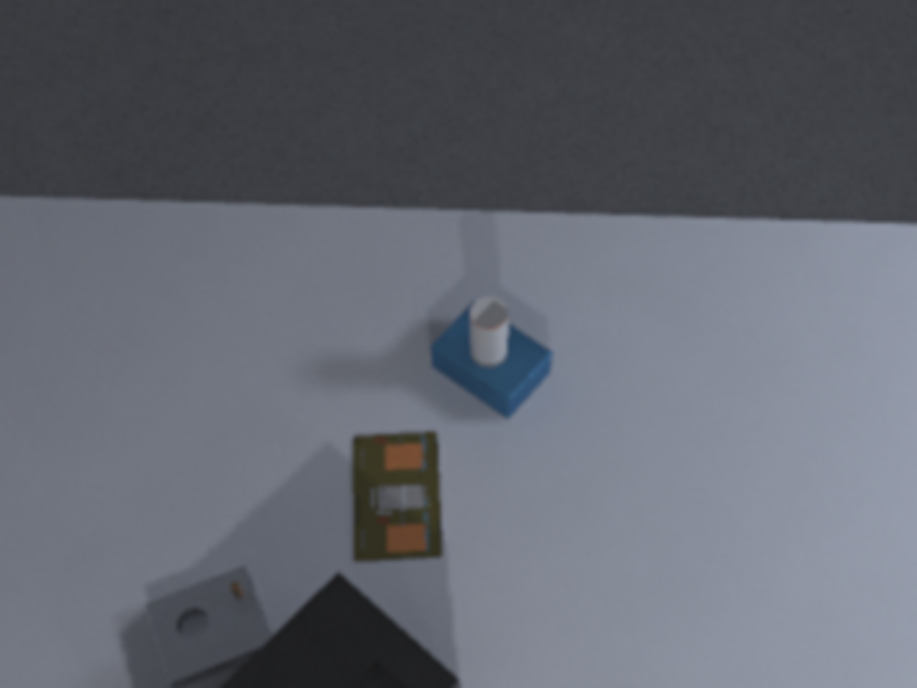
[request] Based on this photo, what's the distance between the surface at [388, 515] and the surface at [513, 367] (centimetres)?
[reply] 12 cm
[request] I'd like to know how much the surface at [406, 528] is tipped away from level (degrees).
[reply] 0 degrees
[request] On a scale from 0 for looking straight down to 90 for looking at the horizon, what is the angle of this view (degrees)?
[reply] 33 degrees
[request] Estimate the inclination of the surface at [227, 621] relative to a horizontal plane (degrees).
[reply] 0 degrees
